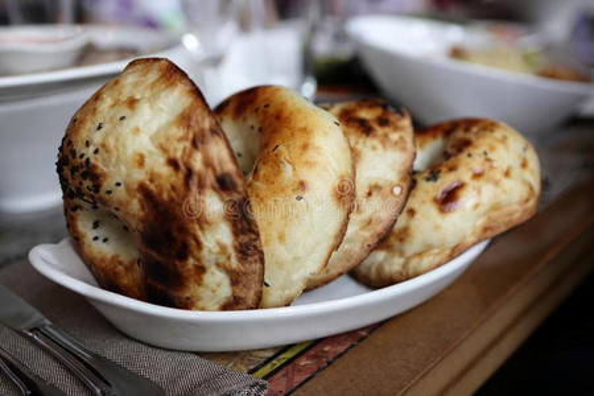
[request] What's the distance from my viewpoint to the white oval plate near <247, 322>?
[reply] About 15.5 in
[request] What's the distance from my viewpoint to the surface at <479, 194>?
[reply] About 19.0 in
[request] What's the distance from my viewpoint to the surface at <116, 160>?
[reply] About 15.7 in
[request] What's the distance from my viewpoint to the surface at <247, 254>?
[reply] About 15.3 in
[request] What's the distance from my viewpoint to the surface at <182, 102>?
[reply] About 15.3 in
